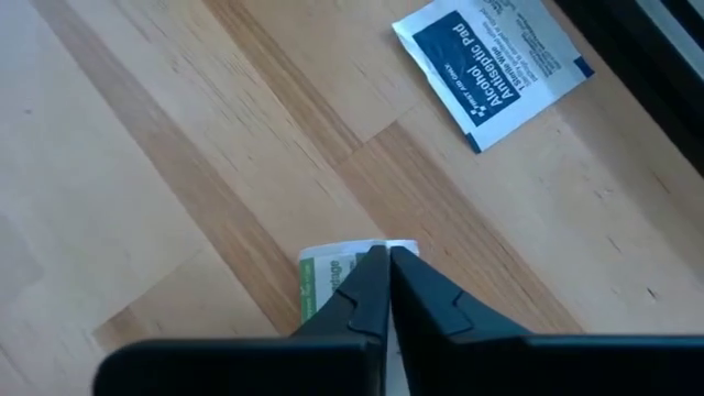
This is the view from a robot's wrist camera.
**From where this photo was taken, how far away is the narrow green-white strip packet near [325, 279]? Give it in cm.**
10.7 cm.

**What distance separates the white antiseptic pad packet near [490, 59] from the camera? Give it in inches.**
4.5 in.

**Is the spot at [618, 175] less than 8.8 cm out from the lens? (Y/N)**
N.

